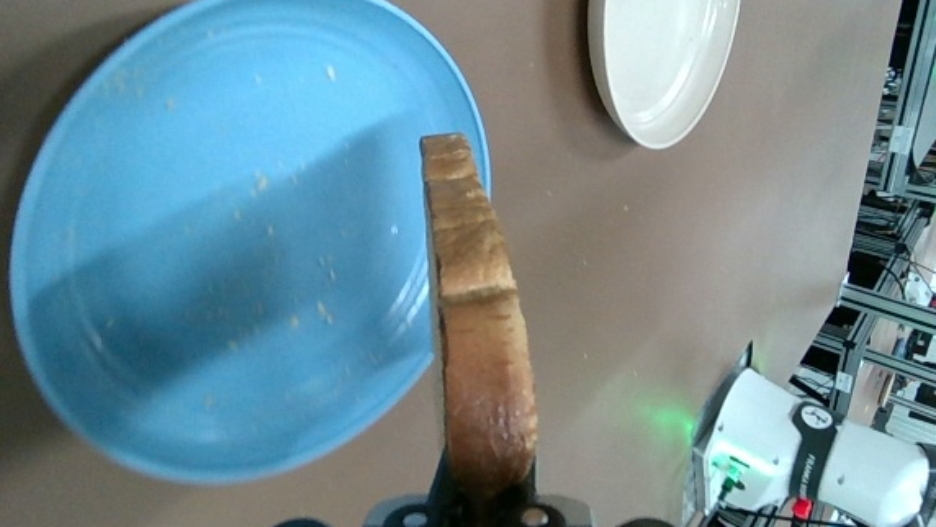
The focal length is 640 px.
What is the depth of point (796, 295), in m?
1.16
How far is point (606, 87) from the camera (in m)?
0.41
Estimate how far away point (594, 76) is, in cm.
41.5
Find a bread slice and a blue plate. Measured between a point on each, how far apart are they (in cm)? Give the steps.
Bread slice: pixel (478, 319), depth ~ 12.9 cm
Blue plate: pixel (220, 262), depth ~ 24.3 cm
Gap in the image plane ~ 10.9 cm
Depth gap = 24.3 - 12.9 = 11.4 cm
Straight-line distance = sqrt(gap in the image plane**2 + depth gap**2) = sqrt(10.9**2 + 11.4**2) = 15.8 cm
